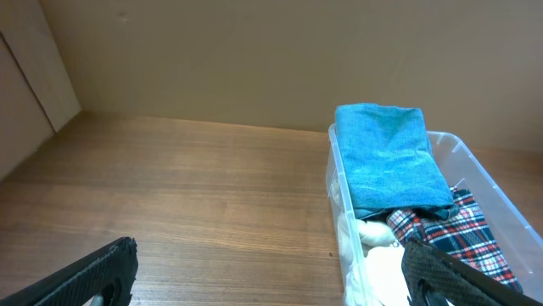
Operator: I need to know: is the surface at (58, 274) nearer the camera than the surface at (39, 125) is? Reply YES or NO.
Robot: YES
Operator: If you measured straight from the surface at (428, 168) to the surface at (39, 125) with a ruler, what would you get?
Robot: ~838 millimeters
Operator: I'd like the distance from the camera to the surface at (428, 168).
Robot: ~469 millimeters
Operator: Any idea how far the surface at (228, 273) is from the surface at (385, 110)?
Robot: ~406 millimeters
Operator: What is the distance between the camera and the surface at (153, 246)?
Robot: ~478 millimeters
